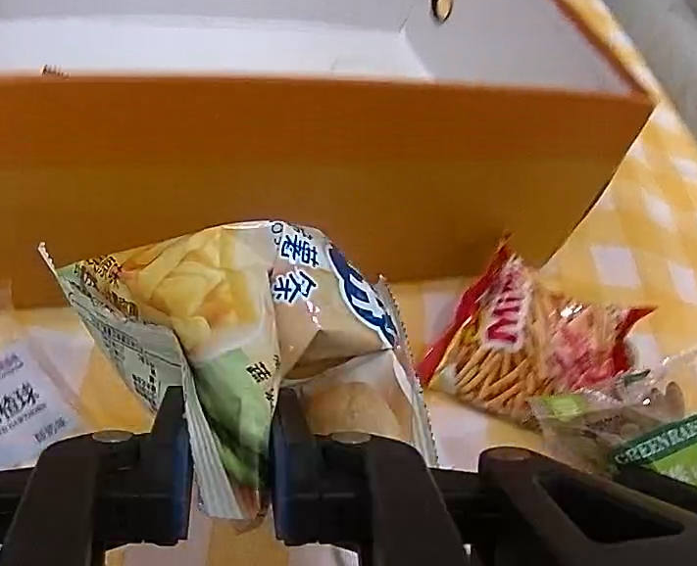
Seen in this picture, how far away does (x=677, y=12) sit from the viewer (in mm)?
802

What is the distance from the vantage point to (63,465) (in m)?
0.090

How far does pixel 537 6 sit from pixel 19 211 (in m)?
0.279

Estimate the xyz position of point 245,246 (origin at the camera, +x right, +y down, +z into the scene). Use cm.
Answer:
(-2.2, -0.8, 15.4)

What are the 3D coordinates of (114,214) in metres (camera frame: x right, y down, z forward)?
(-0.080, -0.023, 0.241)

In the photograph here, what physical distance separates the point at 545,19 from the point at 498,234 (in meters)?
0.120

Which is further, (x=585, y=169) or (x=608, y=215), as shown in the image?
(x=608, y=215)

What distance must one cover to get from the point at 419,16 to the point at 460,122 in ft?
0.756

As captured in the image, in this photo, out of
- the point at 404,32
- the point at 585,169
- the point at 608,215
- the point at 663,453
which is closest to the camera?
the point at 663,453

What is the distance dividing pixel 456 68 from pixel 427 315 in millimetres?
183

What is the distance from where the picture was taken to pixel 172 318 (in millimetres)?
145

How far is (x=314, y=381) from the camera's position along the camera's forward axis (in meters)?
0.151

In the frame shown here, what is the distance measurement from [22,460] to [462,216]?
0.200m

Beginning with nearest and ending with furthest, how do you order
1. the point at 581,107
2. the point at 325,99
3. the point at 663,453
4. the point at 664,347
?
1. the point at 663,453
2. the point at 325,99
3. the point at 581,107
4. the point at 664,347

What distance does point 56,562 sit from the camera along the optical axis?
2.67 inches

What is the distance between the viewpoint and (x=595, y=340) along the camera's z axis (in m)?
0.294

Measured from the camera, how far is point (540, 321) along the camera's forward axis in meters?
0.294

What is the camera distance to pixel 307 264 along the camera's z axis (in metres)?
0.157

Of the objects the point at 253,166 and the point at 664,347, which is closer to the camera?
the point at 253,166

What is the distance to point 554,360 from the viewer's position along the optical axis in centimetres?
29.3

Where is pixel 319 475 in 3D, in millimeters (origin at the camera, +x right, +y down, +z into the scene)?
(-4, 28, 105)

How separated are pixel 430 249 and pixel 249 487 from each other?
0.666 feet

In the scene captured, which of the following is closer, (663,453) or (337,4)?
(663,453)
